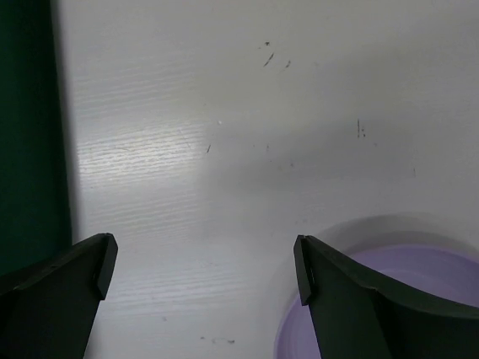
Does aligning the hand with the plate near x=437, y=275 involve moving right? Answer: yes
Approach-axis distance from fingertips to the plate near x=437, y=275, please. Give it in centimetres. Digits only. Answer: 4.3
